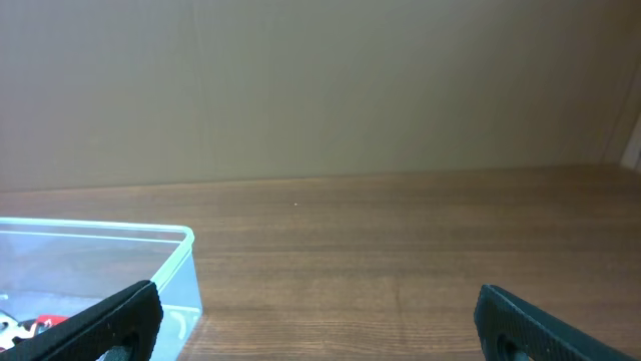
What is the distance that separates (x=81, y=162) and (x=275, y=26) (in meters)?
0.470

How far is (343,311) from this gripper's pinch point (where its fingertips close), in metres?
0.260

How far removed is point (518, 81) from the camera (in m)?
0.564

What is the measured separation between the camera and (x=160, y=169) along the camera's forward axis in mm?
646

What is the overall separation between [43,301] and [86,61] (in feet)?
1.320

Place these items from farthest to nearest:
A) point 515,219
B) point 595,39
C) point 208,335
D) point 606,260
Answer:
1. point 595,39
2. point 515,219
3. point 606,260
4. point 208,335

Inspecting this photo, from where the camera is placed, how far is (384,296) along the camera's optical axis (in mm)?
349

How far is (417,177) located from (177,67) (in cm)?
47.4

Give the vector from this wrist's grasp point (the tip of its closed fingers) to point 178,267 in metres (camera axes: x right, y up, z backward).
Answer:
(-0.117, -0.039, -0.178)

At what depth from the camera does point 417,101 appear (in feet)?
1.907

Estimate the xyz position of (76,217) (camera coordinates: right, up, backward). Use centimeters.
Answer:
(-41.1, -6.4, -54.9)

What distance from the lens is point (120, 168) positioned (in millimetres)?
646

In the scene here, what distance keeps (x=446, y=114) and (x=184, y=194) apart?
503 millimetres

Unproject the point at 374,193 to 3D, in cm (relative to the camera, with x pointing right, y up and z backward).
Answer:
(9.8, -2.4, -56.7)

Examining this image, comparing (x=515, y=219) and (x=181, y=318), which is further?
(x=515, y=219)

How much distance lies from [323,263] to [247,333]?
0.125m

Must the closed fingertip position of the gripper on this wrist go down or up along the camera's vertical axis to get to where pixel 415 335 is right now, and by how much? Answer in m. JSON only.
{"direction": "down", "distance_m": 0.111}

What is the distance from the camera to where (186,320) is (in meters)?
0.332

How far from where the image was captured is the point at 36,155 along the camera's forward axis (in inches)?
25.09

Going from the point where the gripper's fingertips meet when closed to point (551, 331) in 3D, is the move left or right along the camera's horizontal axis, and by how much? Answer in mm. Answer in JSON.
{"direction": "right", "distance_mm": 48}

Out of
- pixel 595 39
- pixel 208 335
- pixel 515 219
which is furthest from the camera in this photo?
pixel 595 39

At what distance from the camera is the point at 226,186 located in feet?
2.056

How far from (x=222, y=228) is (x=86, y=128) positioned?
362mm

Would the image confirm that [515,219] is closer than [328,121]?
Yes

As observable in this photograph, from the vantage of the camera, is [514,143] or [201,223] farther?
[514,143]

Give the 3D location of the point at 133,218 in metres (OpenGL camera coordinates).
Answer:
(-0.303, -0.064, -0.533)

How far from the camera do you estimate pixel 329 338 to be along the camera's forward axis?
304 mm
